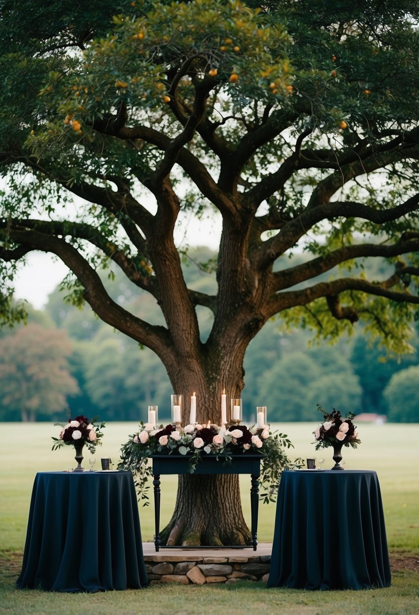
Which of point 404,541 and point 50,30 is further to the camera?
point 404,541

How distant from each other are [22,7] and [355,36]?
3754mm

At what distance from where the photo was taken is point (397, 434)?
5059 centimetres

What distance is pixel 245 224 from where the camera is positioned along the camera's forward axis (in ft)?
33.7

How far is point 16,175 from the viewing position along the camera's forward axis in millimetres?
10867

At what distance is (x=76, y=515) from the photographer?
7816mm

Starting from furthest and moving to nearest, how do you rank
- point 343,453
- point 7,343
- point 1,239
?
point 7,343, point 343,453, point 1,239

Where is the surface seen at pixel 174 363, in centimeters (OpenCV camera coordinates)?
(-42, 67, 1052)

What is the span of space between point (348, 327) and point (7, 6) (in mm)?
8014

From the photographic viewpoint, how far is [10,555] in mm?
11469

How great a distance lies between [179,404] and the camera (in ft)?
31.3

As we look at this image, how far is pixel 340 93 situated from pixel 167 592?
4.87 meters

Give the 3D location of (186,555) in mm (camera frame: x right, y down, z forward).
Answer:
(-233, 2479, 8727)

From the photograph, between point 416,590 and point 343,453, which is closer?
point 416,590

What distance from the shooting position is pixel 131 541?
807cm

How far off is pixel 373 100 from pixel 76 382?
66474 mm

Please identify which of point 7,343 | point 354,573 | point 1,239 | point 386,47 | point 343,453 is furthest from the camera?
point 7,343

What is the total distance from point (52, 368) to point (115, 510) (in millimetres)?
64271

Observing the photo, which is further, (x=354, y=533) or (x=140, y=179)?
(x=140, y=179)

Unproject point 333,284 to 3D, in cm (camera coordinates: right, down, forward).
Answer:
(168, -30, 1178)

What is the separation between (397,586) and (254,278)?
4.07 metres

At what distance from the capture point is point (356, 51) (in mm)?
9445

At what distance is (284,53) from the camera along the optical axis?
728cm
